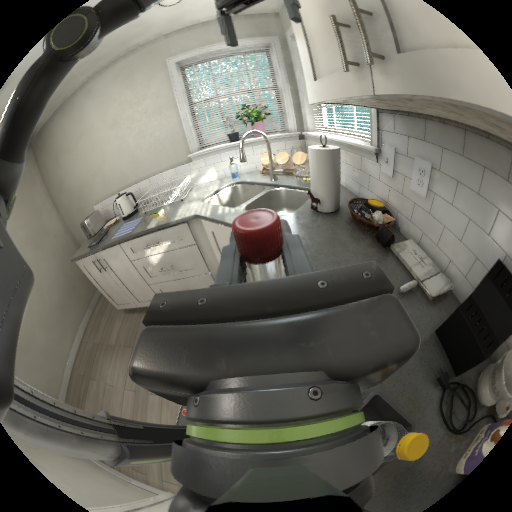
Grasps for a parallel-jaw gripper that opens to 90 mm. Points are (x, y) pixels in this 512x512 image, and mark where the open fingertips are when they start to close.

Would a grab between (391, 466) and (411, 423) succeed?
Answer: Yes

